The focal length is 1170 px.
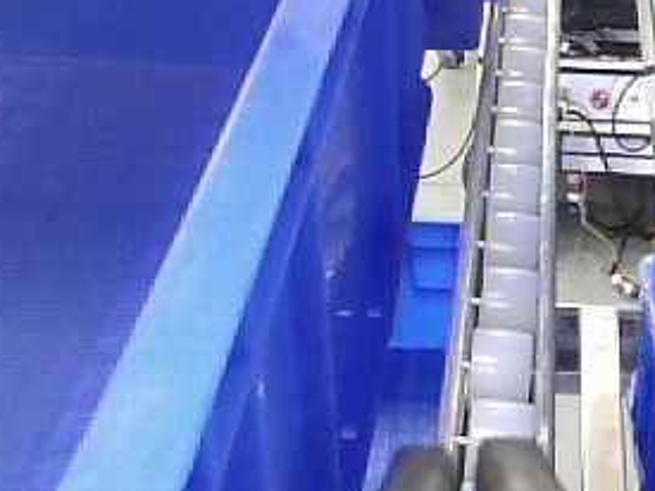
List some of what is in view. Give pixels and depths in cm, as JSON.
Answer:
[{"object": "roller rail", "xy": [510, 184], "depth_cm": 47.2}]

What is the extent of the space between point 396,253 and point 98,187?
127 millimetres

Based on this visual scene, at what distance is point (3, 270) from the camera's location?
446 millimetres

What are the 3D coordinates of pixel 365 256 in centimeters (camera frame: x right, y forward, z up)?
(1.2, 36.0, -0.3)

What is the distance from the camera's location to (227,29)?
540mm

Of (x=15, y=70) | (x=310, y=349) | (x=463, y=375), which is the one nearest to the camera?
(x=310, y=349)

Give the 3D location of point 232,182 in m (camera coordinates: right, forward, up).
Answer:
(-0.016, 0.206, 0.011)

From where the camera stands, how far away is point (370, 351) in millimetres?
380

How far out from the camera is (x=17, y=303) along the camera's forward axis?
429 millimetres

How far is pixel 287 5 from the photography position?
0.260 m

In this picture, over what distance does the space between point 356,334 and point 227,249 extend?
0.160 meters

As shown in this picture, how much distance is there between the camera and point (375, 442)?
1.258 ft

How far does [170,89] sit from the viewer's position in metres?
0.536

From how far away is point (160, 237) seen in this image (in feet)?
1.505

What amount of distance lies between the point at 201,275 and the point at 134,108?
0.352 m

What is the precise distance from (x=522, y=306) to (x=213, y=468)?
267 mm

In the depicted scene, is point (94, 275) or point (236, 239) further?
point (94, 275)

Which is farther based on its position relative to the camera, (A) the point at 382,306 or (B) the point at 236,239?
(A) the point at 382,306
